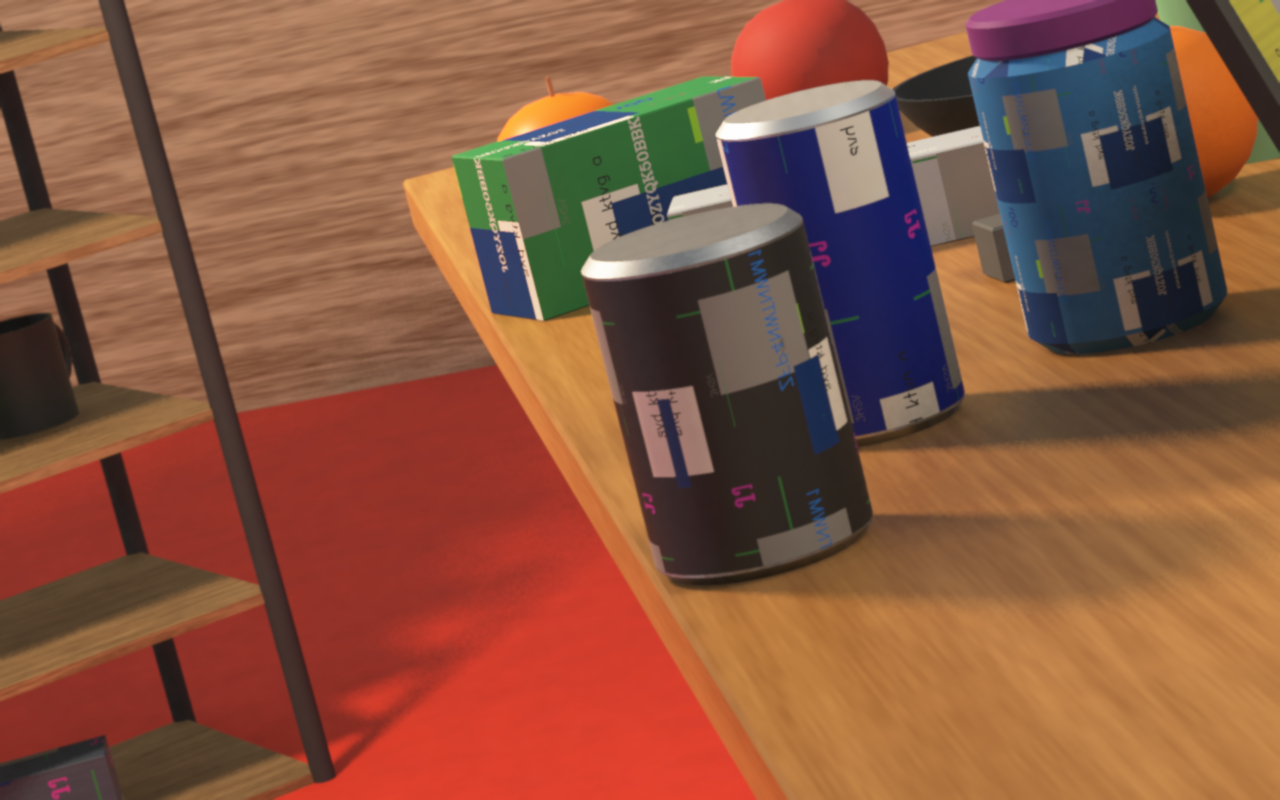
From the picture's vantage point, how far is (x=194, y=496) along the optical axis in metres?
4.64

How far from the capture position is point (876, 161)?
4.618 ft

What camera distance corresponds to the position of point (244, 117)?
4966 millimetres

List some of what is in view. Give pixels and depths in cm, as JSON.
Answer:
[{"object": "box", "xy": [589, 187], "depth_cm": 182.0}]

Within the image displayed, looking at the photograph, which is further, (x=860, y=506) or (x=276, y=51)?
(x=276, y=51)

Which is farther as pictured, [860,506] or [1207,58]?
[1207,58]

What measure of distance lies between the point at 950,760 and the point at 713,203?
73.2cm

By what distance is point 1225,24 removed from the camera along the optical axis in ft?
3.96

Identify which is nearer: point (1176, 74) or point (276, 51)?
point (1176, 74)

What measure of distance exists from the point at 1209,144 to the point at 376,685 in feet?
6.70

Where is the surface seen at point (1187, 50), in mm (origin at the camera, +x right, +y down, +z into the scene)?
(231, -147, 1680)

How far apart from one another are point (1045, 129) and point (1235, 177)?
0.31 m

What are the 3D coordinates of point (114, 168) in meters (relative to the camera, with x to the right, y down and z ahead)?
(-0.664, -0.293, 5.031)

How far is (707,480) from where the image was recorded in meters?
1.28

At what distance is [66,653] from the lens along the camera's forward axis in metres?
3.29

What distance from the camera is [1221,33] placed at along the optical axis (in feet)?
3.96

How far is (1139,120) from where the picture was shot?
4.778 ft

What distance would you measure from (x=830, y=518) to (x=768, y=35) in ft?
2.75
